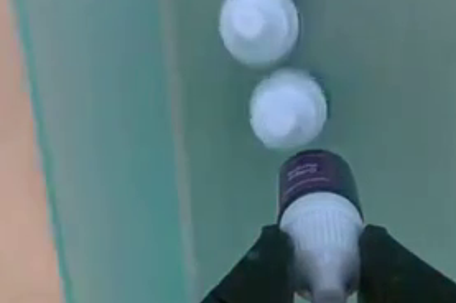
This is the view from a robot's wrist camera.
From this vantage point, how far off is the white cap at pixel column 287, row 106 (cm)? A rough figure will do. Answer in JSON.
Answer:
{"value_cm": 11}
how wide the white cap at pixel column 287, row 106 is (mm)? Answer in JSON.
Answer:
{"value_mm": 16}
